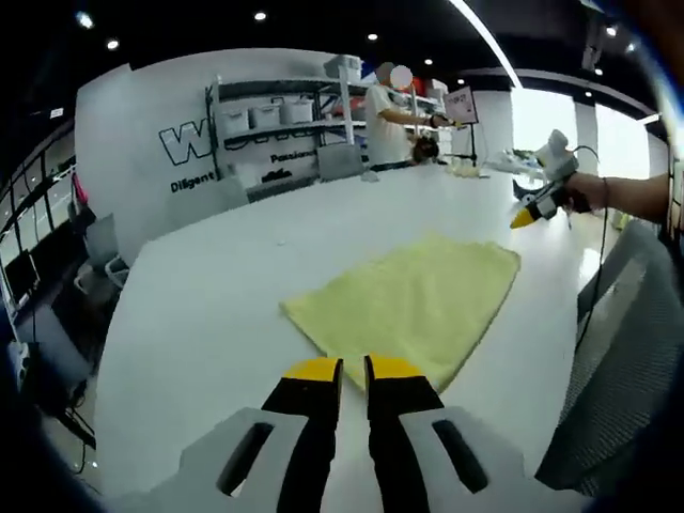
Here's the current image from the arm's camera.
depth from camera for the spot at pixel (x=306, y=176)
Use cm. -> 220.6 cm.
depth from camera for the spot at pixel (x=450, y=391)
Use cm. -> 16.8 cm.
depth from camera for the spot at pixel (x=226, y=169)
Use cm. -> 171.8 cm.
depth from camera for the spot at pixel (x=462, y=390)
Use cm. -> 16.5 cm.
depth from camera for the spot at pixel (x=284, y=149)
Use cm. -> 262.7 cm.
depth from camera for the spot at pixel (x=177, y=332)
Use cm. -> 25.9 cm.
